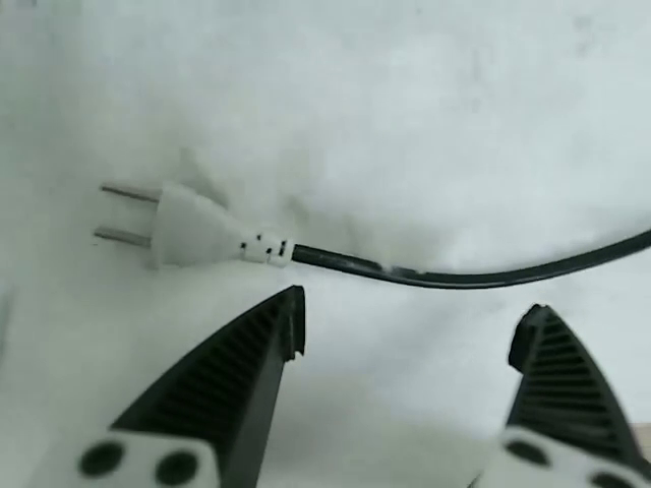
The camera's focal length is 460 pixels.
- Check which of the spot at (590, 98) and the spot at (186, 313) is farther from the camera.
= spot at (186, 313)
- Work out how much farther the white plug at (199, 232) lies from the camera than the spot at (208, 376) does. Answer in centimeters. Just the number.
= 4.0
- Guess how far the spot at (17, 325) is from the lens. Answer in centimeters. Just the number.
= 15.0
- Camera-wise, the spot at (26, 373) or the table at (458, 92), which is closer?
= table at (458, 92)
- Which one is closer to the lens, the spot at (396, 434) or the spot at (587, 206), in this image?
= spot at (587, 206)
